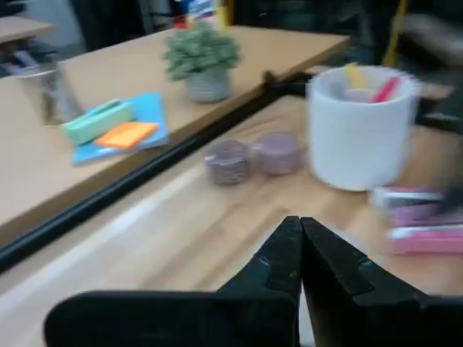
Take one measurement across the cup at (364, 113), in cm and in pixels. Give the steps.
Actual size ~ 16.1 cm
Opposite edges: (364, 66), (364, 190)
Apparent size = 190 - 66 = 124 px
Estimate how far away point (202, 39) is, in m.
0.555
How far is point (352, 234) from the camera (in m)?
0.341
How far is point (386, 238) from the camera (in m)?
0.334
